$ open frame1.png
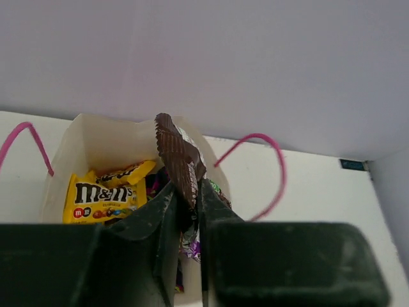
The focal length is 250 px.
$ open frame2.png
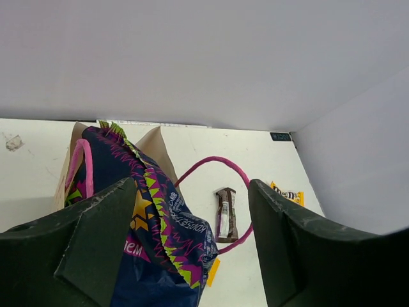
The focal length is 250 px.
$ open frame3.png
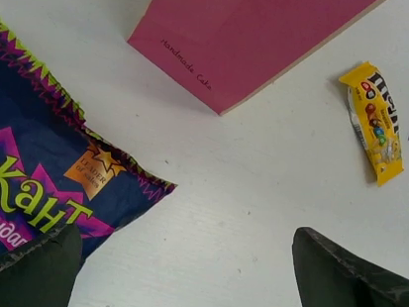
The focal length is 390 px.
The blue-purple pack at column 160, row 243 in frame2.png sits 15.0 cm from the camera.
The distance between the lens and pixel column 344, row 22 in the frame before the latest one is 46.2 cm.
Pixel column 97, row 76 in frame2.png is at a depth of 43.3 cm.
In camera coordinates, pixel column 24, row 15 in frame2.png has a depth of 30.4 cm.
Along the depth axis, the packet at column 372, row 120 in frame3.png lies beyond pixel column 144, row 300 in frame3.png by 12.6 cm.
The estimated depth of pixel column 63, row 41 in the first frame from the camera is 36.1 cm.
